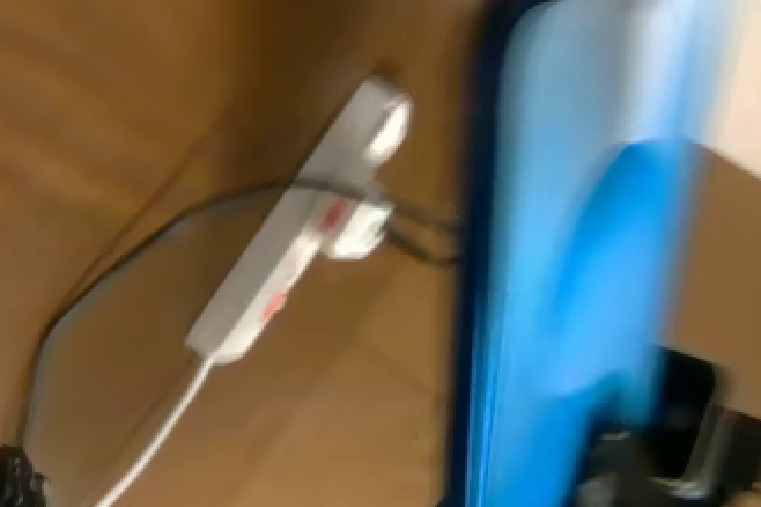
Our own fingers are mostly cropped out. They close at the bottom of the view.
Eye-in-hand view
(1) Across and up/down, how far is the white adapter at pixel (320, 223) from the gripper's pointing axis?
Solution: Move the gripper 5.7 cm left and 12.7 cm down.
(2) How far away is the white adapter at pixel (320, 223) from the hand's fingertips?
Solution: My estimate: 36.8 cm.
